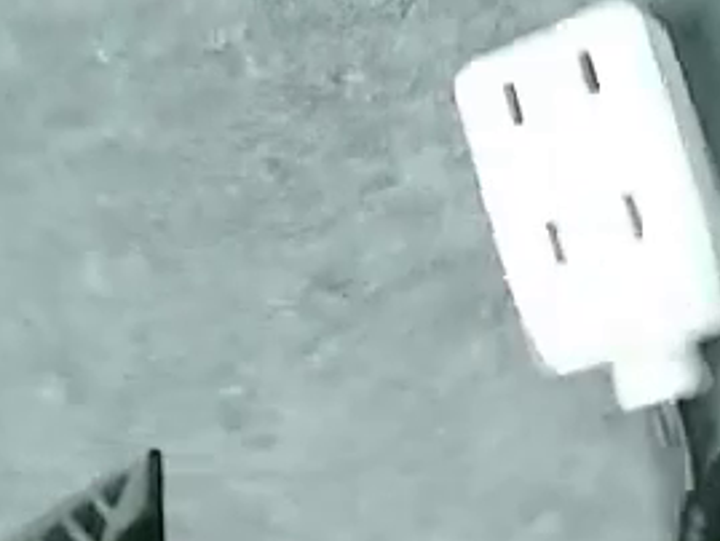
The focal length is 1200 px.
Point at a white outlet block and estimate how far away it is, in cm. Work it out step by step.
Position in the image: (600, 226)
Endpoints: (545, 29), (669, 402)
Size in the image = sqrt((669 - 545)^2 + (402 - 29)^2) = 393 px
Real size ≈ 5.9 cm
Depth = focal length * real size / size in the image = 1200 * 5.9 / 393 = 18.0 cm
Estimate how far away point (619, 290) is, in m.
0.176
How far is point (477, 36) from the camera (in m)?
0.211
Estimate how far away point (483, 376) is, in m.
0.202
